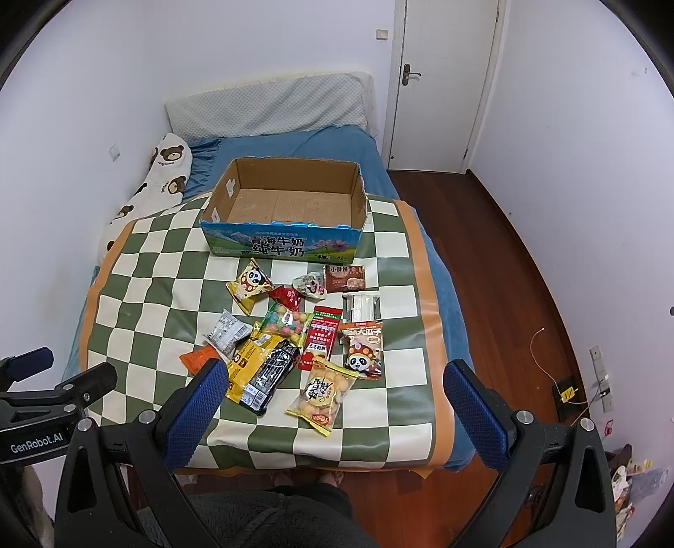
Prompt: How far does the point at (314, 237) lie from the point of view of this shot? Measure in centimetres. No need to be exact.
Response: It's roughly 49 cm from the lens.

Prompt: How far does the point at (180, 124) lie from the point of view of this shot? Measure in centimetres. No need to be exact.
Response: It's roughly 143 cm from the lens.

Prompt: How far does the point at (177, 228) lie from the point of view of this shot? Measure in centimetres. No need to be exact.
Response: It's roughly 56 cm from the lens.

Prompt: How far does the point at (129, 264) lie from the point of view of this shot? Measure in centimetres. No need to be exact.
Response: It's roughly 50 cm from the lens.

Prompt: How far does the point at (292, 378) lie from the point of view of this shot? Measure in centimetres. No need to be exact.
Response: It's roughly 45 cm from the lens.

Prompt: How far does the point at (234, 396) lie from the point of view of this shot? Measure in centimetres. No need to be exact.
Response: It's roughly 41 cm from the lens.

